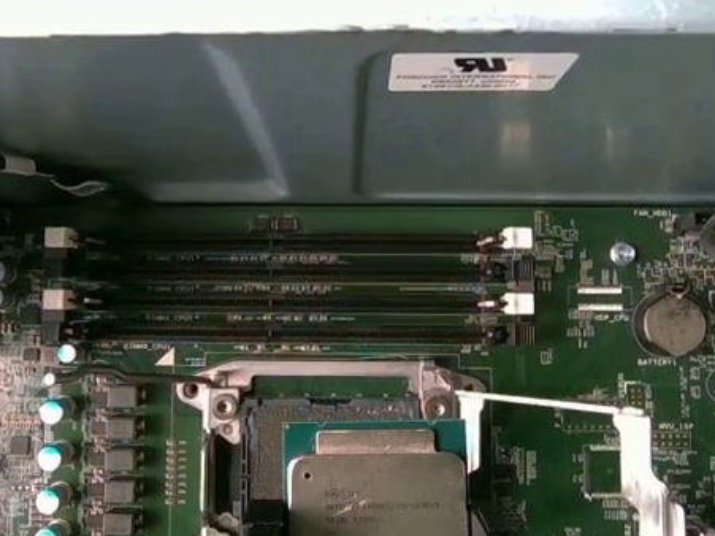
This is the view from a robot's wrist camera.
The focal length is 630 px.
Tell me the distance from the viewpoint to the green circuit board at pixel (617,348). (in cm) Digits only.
21.4
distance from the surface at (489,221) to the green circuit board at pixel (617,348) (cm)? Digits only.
6.0
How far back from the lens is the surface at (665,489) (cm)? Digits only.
15.9
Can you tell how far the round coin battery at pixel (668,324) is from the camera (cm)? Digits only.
20.8
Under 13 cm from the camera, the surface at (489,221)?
no
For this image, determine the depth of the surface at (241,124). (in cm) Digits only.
13.7
